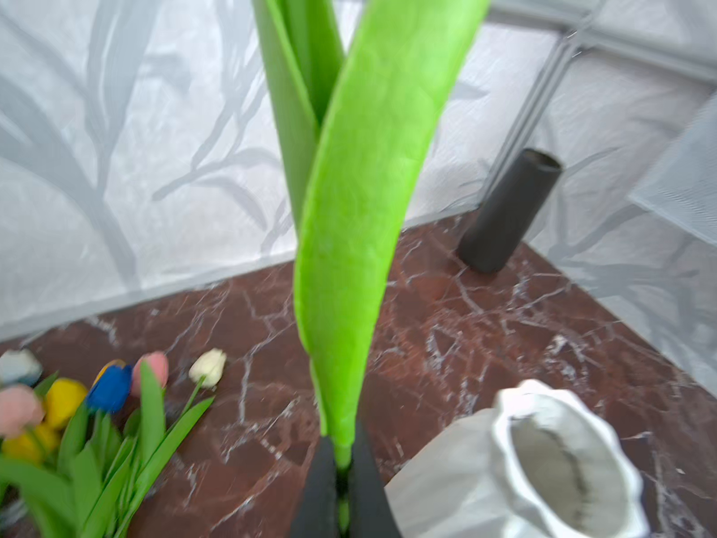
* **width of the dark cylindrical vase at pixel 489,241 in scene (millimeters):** 84
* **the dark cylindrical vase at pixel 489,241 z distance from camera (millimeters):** 567
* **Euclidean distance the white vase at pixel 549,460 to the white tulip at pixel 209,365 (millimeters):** 340
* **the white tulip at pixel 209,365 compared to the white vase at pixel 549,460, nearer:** white vase
